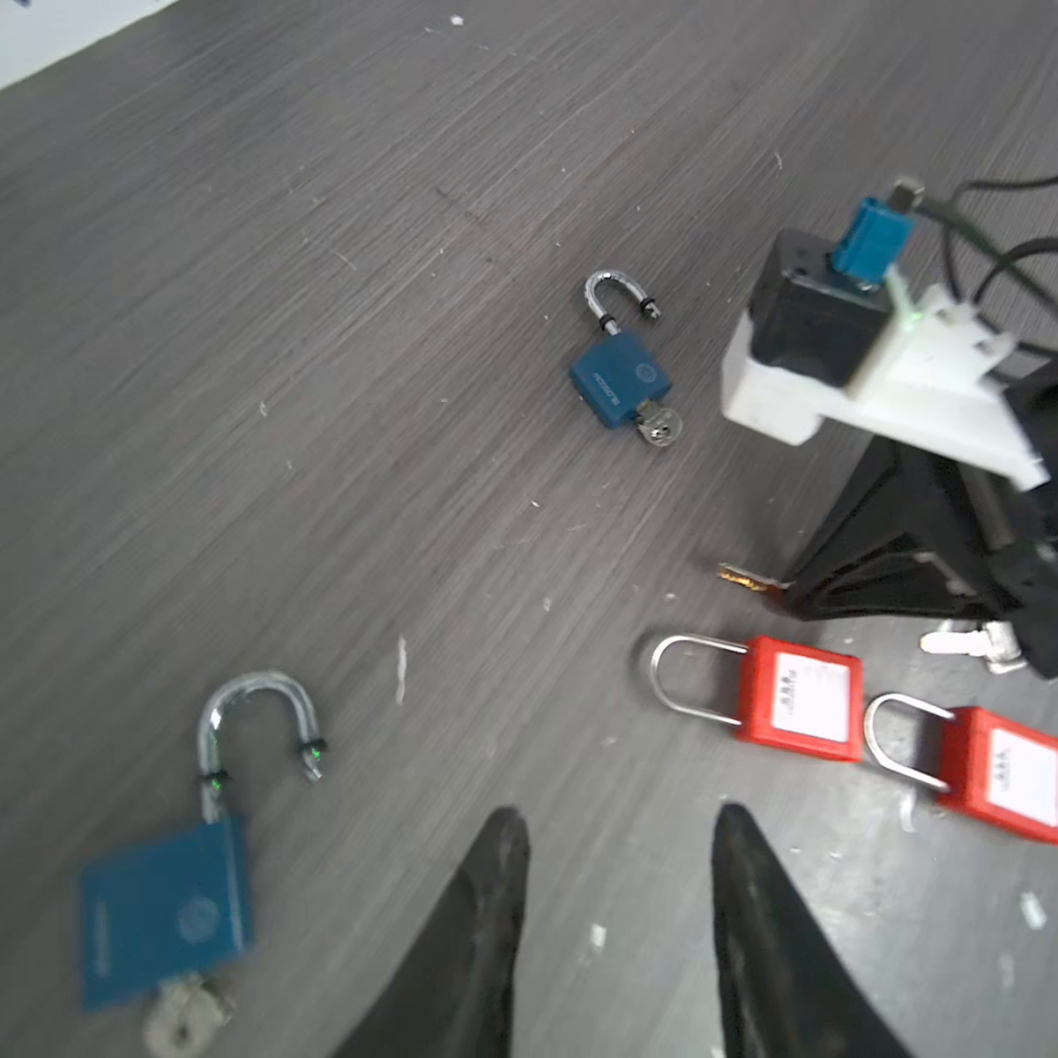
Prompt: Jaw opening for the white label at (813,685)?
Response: 0.03 m

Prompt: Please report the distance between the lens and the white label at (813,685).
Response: 0.24 m

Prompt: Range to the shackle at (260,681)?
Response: 0.22 m

